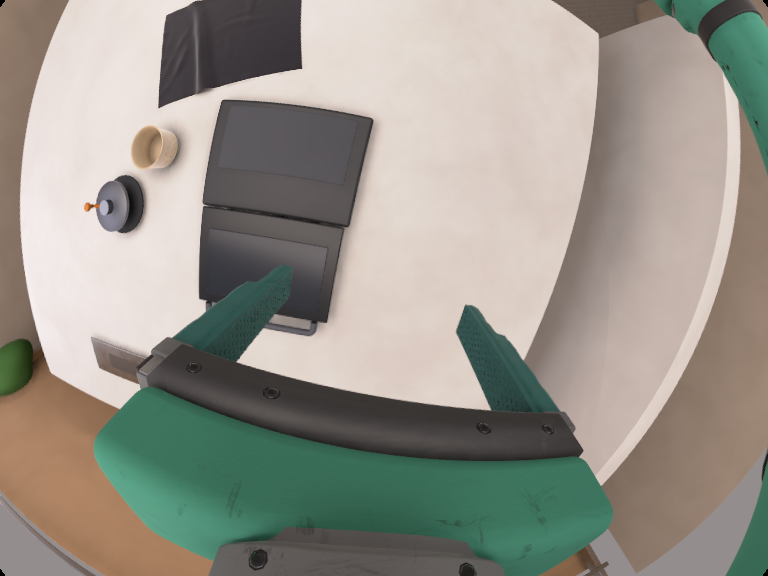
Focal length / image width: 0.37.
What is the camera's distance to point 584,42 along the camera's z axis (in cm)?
47.8

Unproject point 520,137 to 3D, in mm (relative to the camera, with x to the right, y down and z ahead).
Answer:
(332, -366, 576)

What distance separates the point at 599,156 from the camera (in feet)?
2.519

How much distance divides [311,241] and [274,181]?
0.150 meters

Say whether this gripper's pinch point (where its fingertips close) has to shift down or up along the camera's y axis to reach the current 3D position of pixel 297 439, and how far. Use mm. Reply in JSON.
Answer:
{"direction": "down", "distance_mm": 24}

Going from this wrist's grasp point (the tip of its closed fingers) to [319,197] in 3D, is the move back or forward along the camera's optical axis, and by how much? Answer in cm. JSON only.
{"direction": "forward", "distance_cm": 34.8}

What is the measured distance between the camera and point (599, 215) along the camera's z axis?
0.780m

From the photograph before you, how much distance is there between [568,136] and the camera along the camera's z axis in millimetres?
583

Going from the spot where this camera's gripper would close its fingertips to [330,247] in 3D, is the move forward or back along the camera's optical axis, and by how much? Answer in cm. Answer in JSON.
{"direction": "forward", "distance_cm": 37.5}

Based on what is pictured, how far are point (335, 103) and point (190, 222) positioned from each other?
42.2 cm

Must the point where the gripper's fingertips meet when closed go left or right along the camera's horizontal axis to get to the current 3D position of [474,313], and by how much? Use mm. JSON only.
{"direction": "right", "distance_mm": 68}

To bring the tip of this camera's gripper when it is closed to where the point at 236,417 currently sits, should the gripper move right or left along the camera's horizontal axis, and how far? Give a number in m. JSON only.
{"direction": "left", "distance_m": 0.030}

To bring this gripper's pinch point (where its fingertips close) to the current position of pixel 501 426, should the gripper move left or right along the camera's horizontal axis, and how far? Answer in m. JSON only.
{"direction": "right", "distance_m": 0.039}

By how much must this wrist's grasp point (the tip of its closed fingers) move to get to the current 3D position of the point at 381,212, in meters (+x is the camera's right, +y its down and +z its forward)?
(0.000, -0.172, 0.397)

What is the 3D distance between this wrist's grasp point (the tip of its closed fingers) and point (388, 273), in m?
0.448

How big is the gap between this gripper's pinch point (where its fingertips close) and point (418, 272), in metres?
0.464

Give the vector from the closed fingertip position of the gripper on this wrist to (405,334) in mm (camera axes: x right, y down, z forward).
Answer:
(59, 108, 506)

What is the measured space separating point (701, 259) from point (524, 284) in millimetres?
526

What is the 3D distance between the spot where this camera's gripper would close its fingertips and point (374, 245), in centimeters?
43.2

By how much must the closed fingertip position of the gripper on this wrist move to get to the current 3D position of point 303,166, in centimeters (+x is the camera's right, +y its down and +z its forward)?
(-15.7, -25.4, 31.9)
